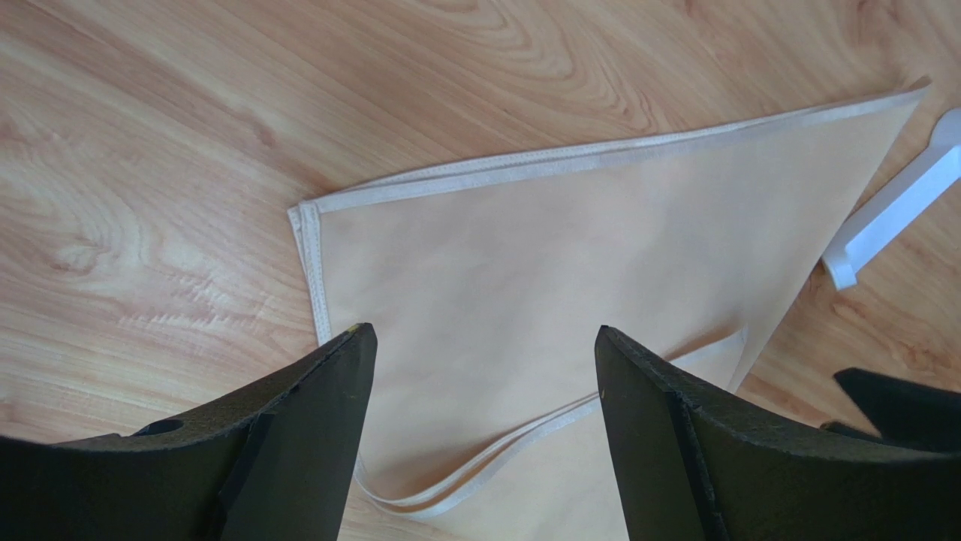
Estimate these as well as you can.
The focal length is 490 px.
you're the gripper. is the fabric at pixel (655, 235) less than 40 centimeters from your fingertips? Yes or no?
yes

